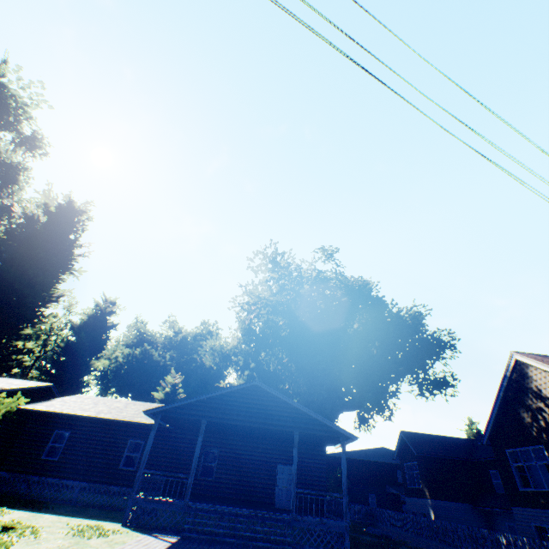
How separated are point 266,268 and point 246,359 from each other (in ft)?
38.0

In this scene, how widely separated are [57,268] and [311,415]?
14989 mm

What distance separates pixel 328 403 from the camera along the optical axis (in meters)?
31.1

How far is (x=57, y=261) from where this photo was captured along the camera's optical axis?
12.5 meters

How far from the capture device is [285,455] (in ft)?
59.8

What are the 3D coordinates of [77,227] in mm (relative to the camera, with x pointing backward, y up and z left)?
(-14078, 2398, 10097)

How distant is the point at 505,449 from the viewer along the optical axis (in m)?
17.7

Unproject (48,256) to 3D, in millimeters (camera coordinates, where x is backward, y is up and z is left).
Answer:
(-13602, 914, 11200)

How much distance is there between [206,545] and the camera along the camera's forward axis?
1055cm

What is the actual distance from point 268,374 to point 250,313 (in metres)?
6.73

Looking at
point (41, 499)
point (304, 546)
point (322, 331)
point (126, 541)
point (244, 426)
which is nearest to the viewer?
point (126, 541)

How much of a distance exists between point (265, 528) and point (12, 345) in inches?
503

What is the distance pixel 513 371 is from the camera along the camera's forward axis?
17734 mm

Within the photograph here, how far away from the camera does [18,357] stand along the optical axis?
11.0 metres

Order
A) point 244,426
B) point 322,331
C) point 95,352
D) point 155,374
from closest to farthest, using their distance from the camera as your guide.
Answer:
point 244,426
point 322,331
point 95,352
point 155,374

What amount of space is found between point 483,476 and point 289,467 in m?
20.5

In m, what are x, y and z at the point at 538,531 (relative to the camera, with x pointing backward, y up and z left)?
(-15.30, -14.32, -14.70)

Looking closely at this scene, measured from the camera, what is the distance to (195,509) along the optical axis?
1262cm

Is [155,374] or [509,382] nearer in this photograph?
[509,382]

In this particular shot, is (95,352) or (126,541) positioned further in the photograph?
(95,352)

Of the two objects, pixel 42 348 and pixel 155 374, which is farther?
pixel 155 374

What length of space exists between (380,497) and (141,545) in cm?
4699

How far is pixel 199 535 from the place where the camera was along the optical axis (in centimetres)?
1105
